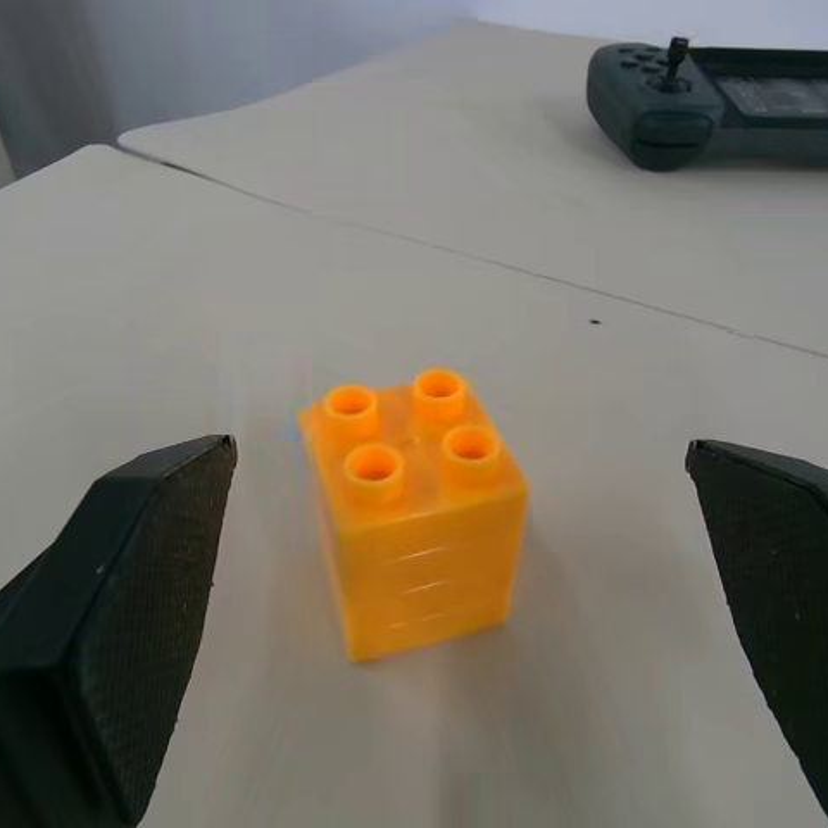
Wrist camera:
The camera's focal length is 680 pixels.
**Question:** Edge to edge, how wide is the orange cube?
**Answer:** about 1.2 in

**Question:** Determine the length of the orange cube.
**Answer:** about 2.0 in

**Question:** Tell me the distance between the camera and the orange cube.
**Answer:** about 4.3 in

